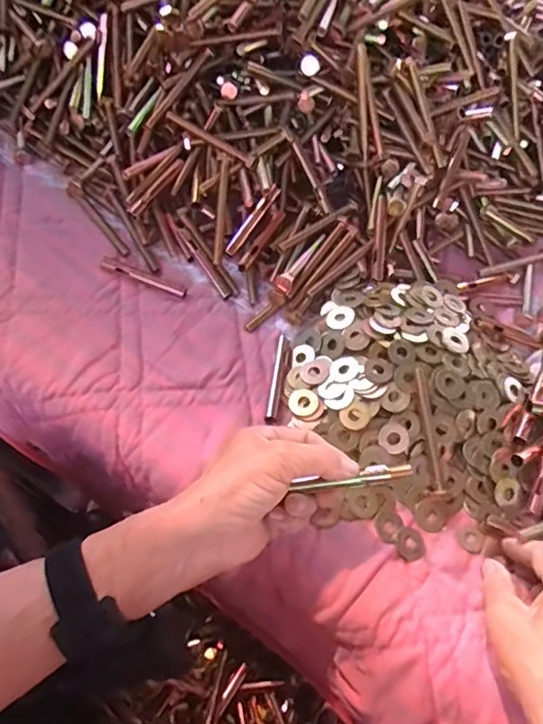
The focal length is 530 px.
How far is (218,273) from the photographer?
0.516m

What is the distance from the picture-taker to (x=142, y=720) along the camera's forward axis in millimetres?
549

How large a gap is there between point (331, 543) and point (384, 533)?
0.044 metres

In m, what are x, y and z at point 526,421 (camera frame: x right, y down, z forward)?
(0.208, 0.049, 0.426)

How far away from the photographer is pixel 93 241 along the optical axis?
522mm

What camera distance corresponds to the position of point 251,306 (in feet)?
1.667

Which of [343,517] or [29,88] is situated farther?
[29,88]

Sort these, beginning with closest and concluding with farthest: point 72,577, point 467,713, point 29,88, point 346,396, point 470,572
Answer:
point 72,577 → point 467,713 → point 470,572 → point 346,396 → point 29,88

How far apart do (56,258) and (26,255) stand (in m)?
0.027

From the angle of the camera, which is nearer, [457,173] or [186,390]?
[186,390]

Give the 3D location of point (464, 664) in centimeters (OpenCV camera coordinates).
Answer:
(13.0, 20.3, 34.6)

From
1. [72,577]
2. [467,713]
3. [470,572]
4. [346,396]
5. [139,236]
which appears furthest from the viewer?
[139,236]

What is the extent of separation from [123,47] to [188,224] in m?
0.204

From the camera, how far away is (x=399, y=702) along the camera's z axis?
0.361 meters

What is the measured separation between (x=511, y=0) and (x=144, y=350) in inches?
22.56

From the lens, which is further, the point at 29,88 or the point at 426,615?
the point at 29,88

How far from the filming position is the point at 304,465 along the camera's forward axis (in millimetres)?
318

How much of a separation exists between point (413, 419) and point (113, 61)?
482mm

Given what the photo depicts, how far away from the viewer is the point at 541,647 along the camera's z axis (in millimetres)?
297

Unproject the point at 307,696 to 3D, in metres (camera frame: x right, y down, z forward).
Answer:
(0.038, 0.353, 0.545)

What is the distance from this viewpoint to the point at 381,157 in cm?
54.1

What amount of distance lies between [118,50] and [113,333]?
1.033ft

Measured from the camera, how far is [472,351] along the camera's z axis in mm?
466
